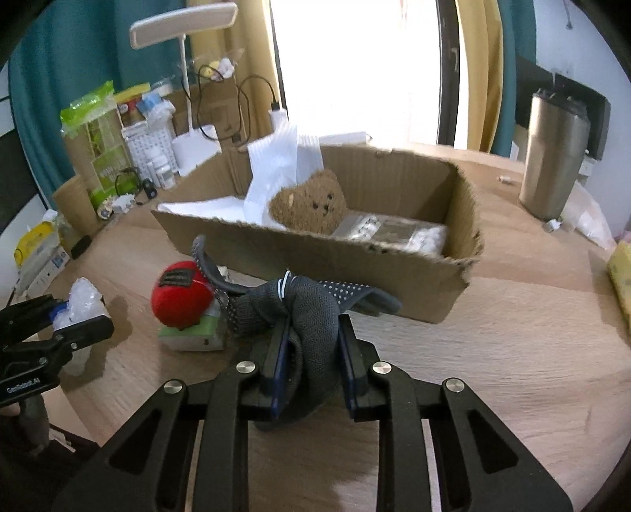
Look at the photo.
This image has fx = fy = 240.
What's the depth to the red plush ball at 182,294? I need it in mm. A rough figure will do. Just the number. 132
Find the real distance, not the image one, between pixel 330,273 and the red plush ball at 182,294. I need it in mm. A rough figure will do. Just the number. 91
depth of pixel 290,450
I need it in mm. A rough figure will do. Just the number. 104
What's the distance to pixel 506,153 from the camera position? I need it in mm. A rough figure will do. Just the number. 725
